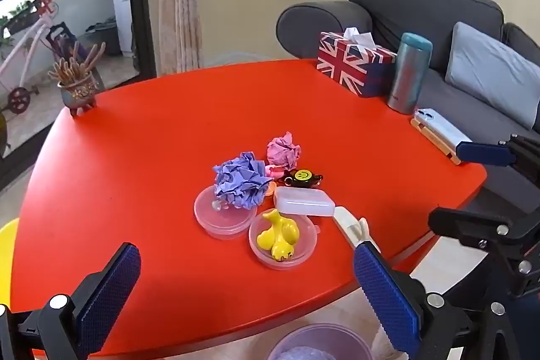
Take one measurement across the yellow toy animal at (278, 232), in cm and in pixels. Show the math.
Physical span ~ 3.1 cm
Edge pixels: (268, 249), (288, 217)
Span in the image = sqrt((288 - 268)**2 + (249 - 217)**2) = 38 px
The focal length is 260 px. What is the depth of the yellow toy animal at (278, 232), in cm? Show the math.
Depth = focal length * physical span / span in the image = 260 * 3.1 / 38 = 21.2 cm
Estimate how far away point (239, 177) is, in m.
0.230
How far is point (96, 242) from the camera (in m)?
0.233
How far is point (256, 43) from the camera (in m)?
1.732
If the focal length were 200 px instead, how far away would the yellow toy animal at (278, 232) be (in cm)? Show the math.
Depth = focal length * physical span / span in the image = 200 * 3.1 / 38 = 16.3 cm
